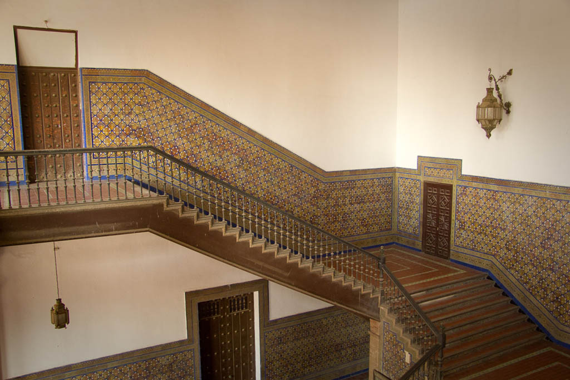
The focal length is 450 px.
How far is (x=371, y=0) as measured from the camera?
25.3 ft

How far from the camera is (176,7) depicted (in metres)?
6.09

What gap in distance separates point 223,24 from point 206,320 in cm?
427

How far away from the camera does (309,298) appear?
729 centimetres

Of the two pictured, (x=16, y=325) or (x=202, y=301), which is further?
(x=202, y=301)

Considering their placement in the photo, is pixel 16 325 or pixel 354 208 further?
pixel 354 208

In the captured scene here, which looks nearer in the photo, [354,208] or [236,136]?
[236,136]

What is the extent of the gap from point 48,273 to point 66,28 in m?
2.99

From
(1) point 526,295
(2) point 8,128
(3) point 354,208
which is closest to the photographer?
(2) point 8,128

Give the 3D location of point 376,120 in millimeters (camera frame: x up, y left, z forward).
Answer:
(1250, -1638, 8102)

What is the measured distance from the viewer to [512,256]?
21.3 feet

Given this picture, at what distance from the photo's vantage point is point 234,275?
21.9 feet

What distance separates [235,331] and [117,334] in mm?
1729

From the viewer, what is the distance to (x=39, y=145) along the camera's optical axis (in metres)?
5.69

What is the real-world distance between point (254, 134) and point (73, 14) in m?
2.82

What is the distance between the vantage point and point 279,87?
23.0 feet

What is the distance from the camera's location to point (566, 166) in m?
5.78

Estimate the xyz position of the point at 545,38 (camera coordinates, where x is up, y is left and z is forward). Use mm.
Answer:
(1961, -3376, 5875)

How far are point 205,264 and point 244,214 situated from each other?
155 centimetres

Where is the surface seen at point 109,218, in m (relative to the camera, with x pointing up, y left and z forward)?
(-0.27, 1.70, 4.41)

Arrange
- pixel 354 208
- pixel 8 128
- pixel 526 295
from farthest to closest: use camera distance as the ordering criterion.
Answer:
pixel 354 208
pixel 526 295
pixel 8 128

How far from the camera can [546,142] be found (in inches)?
236

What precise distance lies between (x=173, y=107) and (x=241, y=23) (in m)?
1.61
